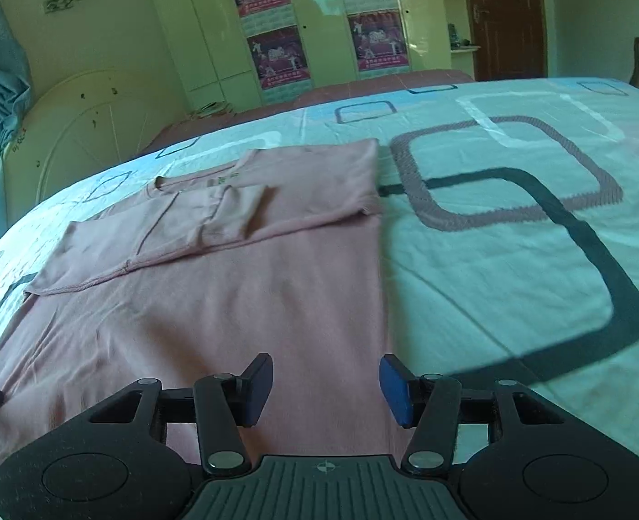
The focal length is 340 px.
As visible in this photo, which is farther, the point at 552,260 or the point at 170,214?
the point at 170,214

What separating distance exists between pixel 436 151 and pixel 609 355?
0.329 m

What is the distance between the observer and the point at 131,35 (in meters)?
1.652

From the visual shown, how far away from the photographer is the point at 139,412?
68mm

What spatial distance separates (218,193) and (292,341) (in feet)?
0.836

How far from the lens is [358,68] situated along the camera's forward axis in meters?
2.306

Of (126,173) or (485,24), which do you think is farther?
(485,24)

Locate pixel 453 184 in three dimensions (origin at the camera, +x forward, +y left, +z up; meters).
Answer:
(0.341, -0.143, 0.082)

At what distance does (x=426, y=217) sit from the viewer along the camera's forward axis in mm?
306

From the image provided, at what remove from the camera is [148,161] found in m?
0.715

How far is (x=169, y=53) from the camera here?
2.148 metres

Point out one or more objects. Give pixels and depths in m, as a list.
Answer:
- wrinkled bedsheet (532,247): 0.240 m

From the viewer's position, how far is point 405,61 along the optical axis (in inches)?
88.31

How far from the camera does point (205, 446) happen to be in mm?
59

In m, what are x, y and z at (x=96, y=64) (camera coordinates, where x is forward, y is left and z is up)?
(1.369, 1.245, 1.115)

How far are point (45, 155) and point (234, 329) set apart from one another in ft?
4.807

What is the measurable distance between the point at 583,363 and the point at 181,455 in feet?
0.825

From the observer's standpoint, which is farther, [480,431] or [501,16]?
[501,16]
